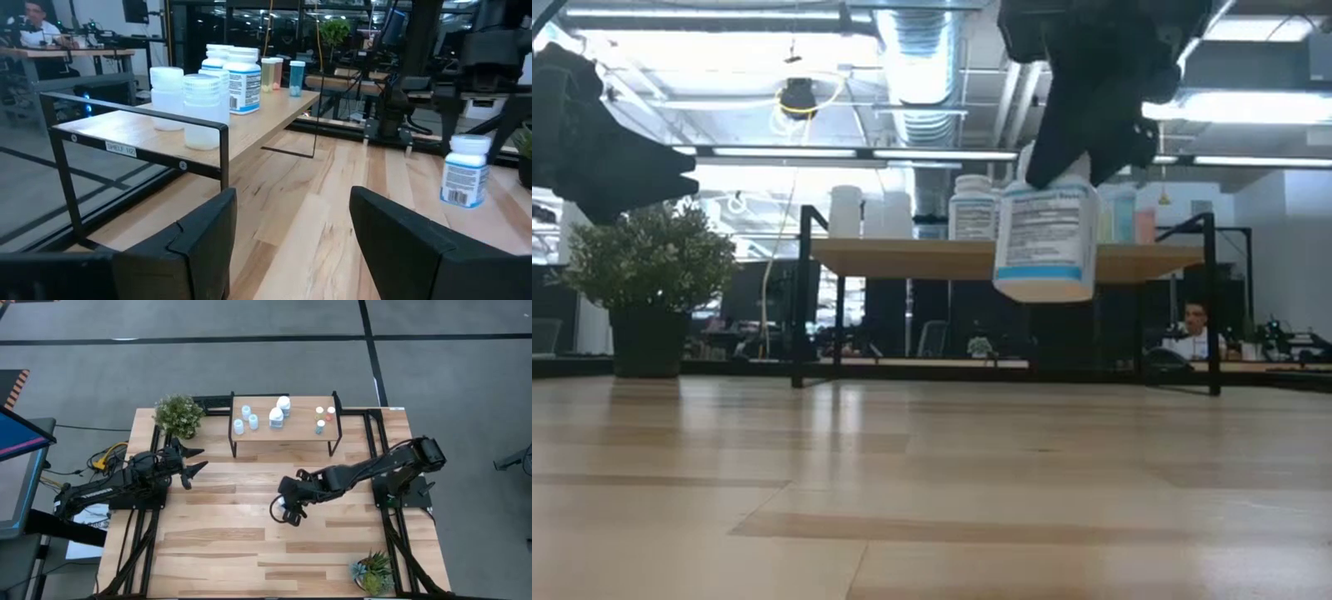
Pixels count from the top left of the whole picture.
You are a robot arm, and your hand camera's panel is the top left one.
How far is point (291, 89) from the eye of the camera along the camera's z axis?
496 millimetres

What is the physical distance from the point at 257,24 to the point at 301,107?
3.88 metres

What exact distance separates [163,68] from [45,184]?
2.61 m

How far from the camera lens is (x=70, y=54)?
2.75m

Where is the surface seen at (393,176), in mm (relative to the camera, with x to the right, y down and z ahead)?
(257, 47, 551)

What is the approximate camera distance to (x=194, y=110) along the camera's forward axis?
0.23 m

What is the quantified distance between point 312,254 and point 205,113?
216 millimetres

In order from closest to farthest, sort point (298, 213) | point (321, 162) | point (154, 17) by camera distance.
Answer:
point (298, 213), point (321, 162), point (154, 17)

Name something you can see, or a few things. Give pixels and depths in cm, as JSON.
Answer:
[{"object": "shelf", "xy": [125, 131], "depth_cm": 26.4}]

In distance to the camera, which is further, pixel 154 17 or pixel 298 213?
pixel 154 17

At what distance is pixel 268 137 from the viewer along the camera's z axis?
0.996 ft

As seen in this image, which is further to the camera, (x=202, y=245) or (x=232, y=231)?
(x=232, y=231)

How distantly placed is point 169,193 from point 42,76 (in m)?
3.65

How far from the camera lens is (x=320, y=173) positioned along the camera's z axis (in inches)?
21.37

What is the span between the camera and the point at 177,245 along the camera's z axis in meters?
0.06

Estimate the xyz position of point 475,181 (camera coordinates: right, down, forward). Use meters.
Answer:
(0.235, 0.033, 0.303)

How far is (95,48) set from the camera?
283.6 centimetres

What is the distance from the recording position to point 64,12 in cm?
333.7
